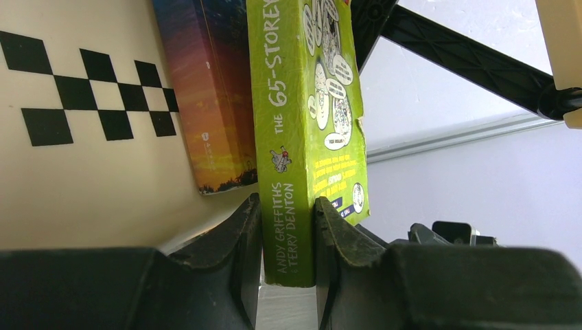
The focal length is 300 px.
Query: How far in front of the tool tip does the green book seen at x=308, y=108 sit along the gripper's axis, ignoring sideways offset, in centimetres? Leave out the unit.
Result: 1.7
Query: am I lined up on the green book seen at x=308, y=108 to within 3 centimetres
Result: no
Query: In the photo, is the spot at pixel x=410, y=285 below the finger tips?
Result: yes
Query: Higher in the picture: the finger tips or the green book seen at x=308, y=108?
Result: the green book seen at x=308, y=108
